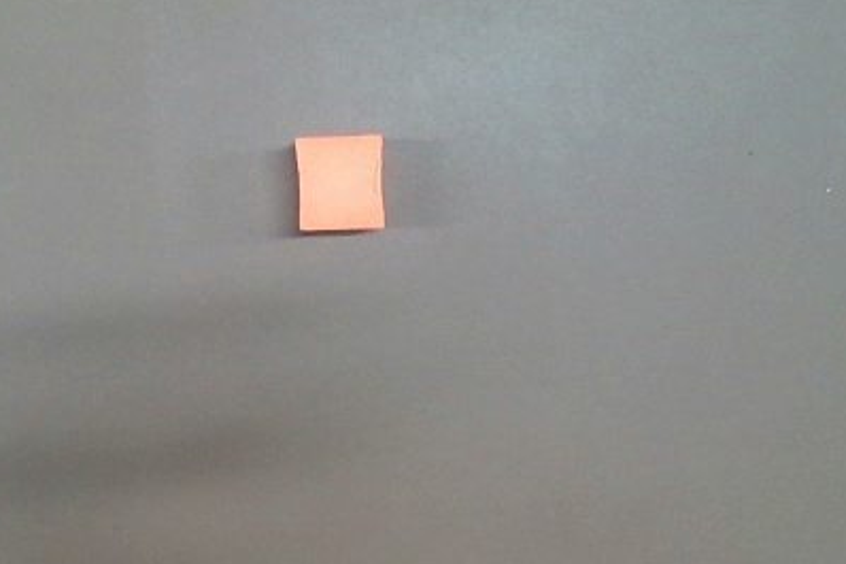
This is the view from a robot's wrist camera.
Q: Camera-to-orange block range? Measure in centimeters. Roughly is fine. Spell it out.
A: Fifty-eight centimetres.
Q: The orange block width? Measure in centimeters. Roughly is fine. Spell it out.
A: Six centimetres.
